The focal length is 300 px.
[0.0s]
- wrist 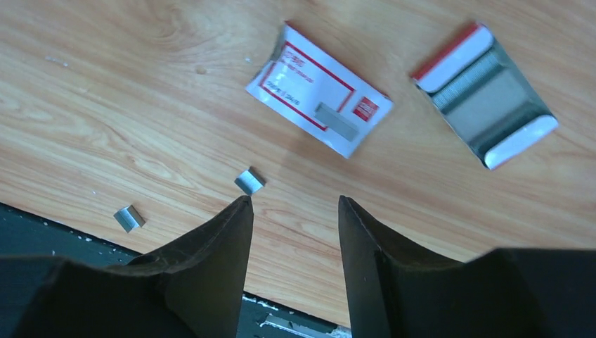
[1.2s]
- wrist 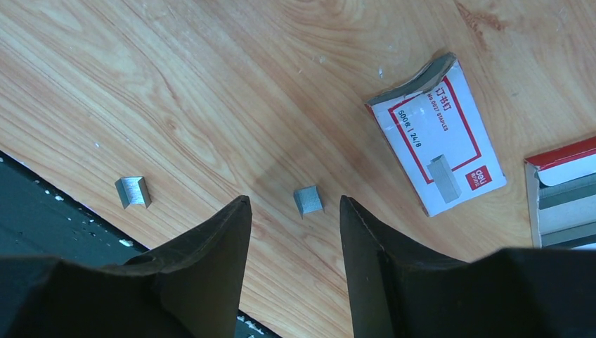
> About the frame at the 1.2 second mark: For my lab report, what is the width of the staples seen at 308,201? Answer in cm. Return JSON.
{"value_cm": 1.4}
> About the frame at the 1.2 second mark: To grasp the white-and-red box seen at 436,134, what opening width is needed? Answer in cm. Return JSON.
{"value_cm": 3.8}
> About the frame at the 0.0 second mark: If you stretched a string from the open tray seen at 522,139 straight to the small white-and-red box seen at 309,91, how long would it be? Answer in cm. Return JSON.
{"value_cm": 11.5}
